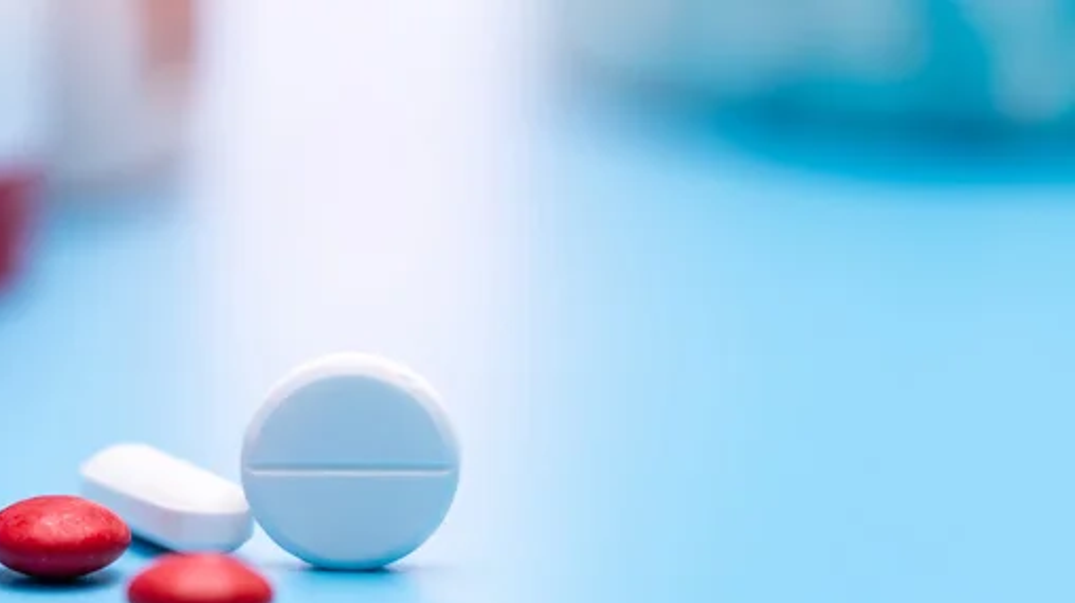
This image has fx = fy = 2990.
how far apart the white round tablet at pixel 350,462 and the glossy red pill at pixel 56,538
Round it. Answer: 2 cm.
